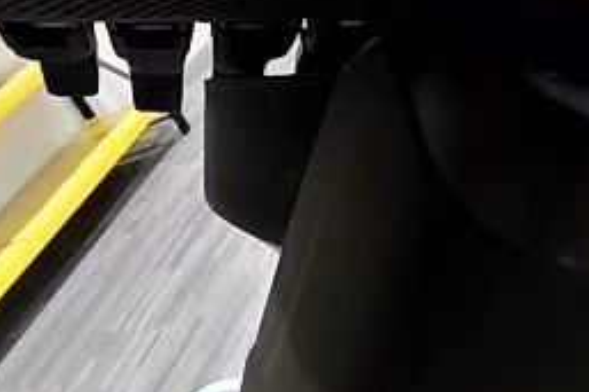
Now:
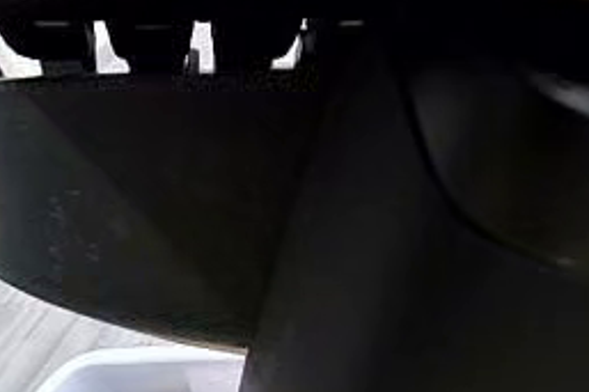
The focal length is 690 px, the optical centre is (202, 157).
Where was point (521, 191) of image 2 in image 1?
on the gripper
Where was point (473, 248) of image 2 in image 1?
on the gripper
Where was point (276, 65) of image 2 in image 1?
on the gripper
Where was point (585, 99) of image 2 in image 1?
on the gripper
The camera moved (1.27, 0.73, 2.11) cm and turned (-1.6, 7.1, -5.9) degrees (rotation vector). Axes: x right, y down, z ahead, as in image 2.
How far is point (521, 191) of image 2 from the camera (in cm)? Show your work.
In image 1: it moves with the camera, so can't triangulate
Depth by eye ≈ 6.4 cm
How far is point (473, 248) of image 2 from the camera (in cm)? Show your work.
In image 1: it moves with the camera, so can't triangulate
Depth by eye ≈ 6.7 cm
